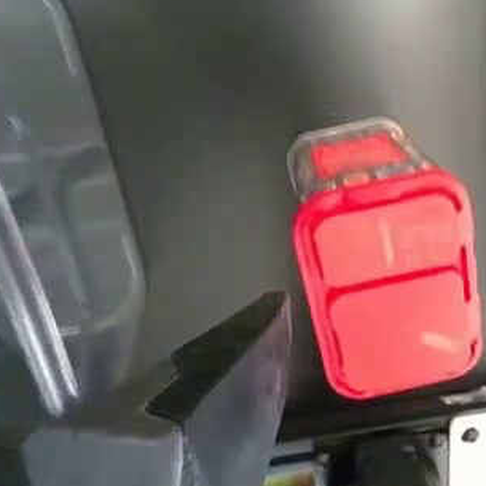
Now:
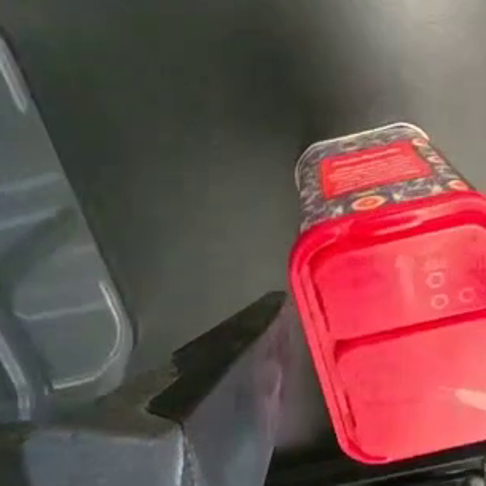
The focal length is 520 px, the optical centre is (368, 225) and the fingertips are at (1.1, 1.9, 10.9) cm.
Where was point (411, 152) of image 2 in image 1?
[390, 142]
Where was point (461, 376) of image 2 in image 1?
[428, 322]
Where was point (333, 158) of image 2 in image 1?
[324, 145]
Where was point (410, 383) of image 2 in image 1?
[387, 325]
